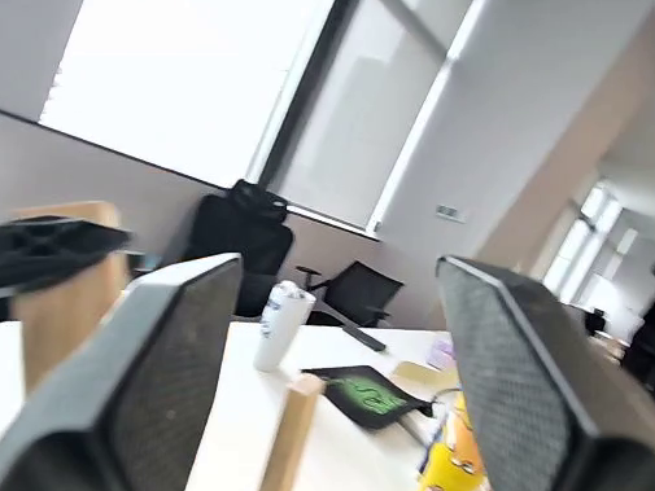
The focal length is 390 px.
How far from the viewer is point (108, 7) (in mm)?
1522

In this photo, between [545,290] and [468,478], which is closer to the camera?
[545,290]

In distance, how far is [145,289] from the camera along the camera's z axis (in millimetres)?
70

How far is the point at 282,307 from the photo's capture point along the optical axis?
2.590 ft

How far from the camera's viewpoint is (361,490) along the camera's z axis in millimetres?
576

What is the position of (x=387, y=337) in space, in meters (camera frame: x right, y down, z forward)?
(0.212, 0.327, 1.387)

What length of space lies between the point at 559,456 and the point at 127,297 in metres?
0.071

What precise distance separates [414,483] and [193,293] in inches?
27.97

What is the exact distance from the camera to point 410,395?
0.973 metres

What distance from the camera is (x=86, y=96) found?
1.586m

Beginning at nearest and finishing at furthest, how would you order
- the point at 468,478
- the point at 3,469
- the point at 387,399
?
the point at 3,469 < the point at 468,478 < the point at 387,399

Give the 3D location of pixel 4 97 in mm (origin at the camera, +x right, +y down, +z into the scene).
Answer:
(-1126, -514, 1388)

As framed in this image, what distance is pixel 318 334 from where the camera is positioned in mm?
1151

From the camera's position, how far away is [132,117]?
172.1cm

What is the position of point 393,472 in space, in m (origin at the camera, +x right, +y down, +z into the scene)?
(0.110, 0.378, 0.650)

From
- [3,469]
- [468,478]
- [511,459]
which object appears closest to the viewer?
[3,469]

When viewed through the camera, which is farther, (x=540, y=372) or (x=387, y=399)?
(x=387, y=399)

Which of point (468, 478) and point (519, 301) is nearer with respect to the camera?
point (519, 301)

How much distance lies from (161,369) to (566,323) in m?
0.065

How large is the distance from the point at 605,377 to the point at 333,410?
779mm

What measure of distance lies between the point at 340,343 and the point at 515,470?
3.656 ft

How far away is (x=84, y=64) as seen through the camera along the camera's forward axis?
1.545 meters

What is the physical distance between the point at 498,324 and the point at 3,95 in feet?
6.005
